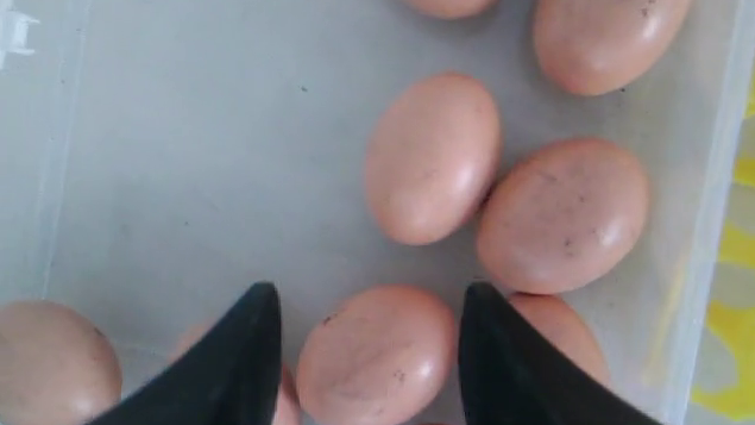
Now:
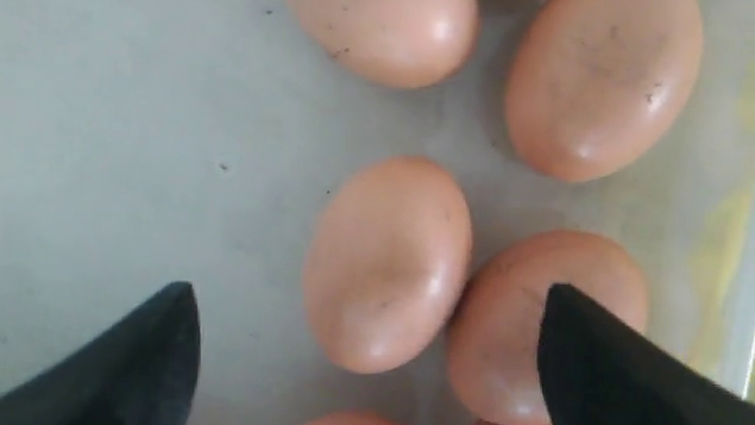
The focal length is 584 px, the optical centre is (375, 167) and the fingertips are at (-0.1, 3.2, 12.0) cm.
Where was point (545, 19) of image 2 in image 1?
out of view
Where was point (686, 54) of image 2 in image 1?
out of view
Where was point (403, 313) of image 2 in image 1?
[443, 192]
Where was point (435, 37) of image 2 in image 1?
out of view
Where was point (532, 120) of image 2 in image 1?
[552, 38]
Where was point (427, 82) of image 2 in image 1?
[467, 13]
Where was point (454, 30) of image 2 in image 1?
out of view
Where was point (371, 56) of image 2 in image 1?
out of view
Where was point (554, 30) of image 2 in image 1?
out of view
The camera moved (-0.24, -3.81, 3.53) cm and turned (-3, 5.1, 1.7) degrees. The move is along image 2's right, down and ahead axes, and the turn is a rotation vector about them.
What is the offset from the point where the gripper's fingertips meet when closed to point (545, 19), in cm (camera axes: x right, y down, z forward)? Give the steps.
In image 1: out of view, so can't triangulate
Depth by eye ≈ 14.3 cm
Right of the camera = (x − centre x) × depth / focal length = (545 − 375) × 14.3 / 584 = 4.2 cm
Down from the camera = (y − centre y) × depth / focal length = (19 − 167) × 14.3 / 584 = -3.6 cm
From the fingertips = (right, down, depth) − fingertips = (4.2, -3.6, 14.3) − (-0.1, 3.2, 12.0) = (4.3, -6.8, 2.3) cm
Would closing now pinch that exact spot? no
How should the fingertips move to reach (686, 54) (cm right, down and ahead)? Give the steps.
In image 1: out of view, so can't triangulate
Depth by eye ≈ 13.4 cm
Right of the camera = (x − centre x) × depth / focal length = (686 − 375) × 13.4 / 584 = 7.1 cm
Down from the camera = (y − centre y) × depth / focal length = (54 − 167) × 13.4 / 584 = -2.6 cm
From the fingertips = (right, down, depth) − fingertips = (7.1, -2.6, 13.4) − (-0.1, 3.2, 12.0) = (7.2, -5.8, 1.4) cm
Would closing now pinch that exact spot? no
